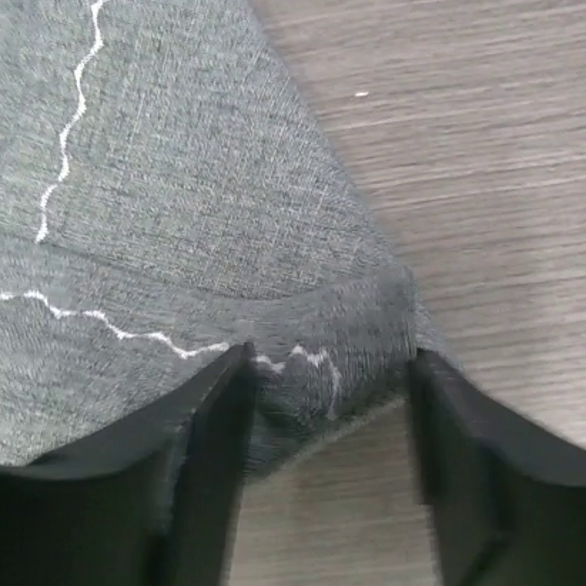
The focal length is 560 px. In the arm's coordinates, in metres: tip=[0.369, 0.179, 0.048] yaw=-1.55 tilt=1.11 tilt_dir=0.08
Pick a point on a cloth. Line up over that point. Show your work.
Cloth: pixel (119, 196)
Spot straight below the gripper: (332, 367)
Gap right in the image: about -0.076 m
Gap up in the image: about 0.061 m
Image right, in the arm's axes = (cos(yaw), sin(yaw)) = (cos(-1.55), sin(-1.55)) = (0.021, -1.000)
Image up, in the arm's axes = (-sin(yaw), cos(yaw)) = (1.000, 0.021)
Move = gap right * image right + gap up * image up = -0.076 * (0.021, -1.000) + 0.061 * (1.000, 0.021) = (0.059, 0.077) m
New position = tip + move = (0.369, 0.179) + (0.059, 0.077) = (0.428, 0.256) m
Distance to move = sqrt(0.059^2 + 0.077^2) = 0.097 m
Lined up before moving (within 0.02 m)? 0.097 >= 0.02, so no
